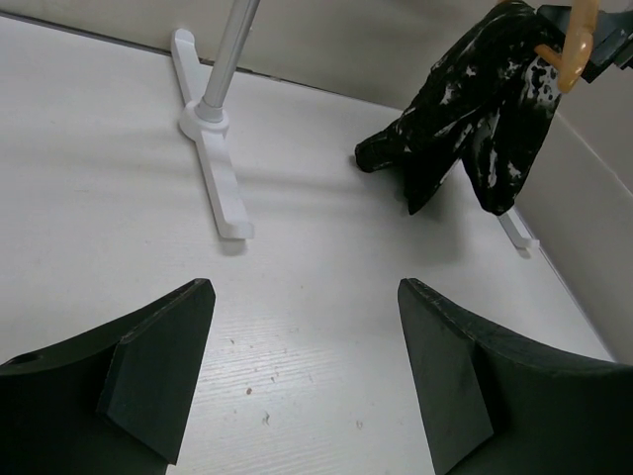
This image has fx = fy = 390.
Input: Find the bare table and give the pixel.
Output: x=316, y=327
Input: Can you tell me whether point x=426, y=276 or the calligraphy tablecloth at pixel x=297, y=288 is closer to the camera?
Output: I don't see the calligraphy tablecloth anywhere in the frame.
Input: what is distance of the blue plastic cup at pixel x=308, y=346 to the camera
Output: I don't see any blue plastic cup in this image.
